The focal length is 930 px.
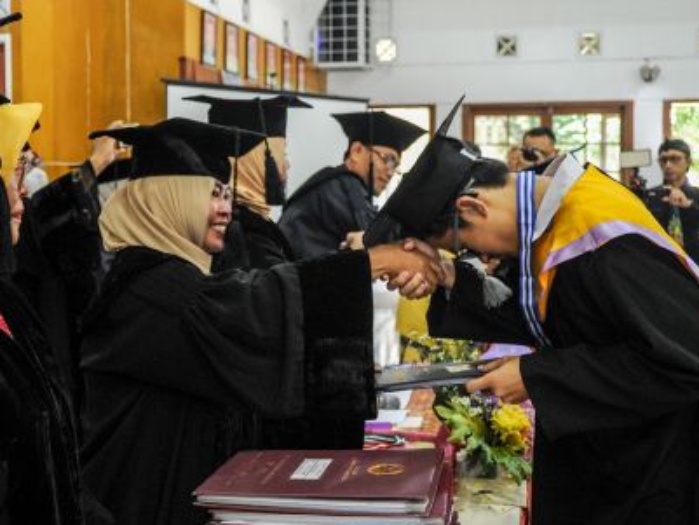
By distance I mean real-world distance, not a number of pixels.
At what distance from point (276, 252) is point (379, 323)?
2.28 meters

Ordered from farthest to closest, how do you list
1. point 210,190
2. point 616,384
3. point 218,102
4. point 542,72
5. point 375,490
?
1. point 542,72
2. point 218,102
3. point 210,190
4. point 616,384
5. point 375,490

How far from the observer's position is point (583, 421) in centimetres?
178

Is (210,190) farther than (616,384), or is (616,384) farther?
(210,190)

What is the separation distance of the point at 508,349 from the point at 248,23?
21.5 ft

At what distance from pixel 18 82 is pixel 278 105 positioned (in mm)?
2084

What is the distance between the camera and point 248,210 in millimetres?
3833

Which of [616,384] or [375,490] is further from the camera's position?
[616,384]

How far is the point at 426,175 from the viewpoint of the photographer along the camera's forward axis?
203 centimetres

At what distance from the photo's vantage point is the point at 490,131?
1181 centimetres

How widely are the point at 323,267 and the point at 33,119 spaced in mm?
681

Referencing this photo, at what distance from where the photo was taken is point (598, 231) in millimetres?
1830

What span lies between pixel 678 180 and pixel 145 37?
4429 mm

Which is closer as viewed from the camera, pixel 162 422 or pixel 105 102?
pixel 162 422

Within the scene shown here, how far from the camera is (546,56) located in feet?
37.8

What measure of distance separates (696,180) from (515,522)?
11011 mm

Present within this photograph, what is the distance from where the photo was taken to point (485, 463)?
2.56 m

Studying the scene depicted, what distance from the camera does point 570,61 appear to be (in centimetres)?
1144

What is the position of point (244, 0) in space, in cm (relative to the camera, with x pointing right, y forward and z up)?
(-101, 894, 252)

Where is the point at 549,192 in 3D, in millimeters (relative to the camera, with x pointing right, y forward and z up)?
(416, 1928, 145)

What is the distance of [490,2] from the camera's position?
1164 cm

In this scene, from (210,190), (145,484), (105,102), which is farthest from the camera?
(105,102)

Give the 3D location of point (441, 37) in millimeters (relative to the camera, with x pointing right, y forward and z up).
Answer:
(1171, 11773, 2851)
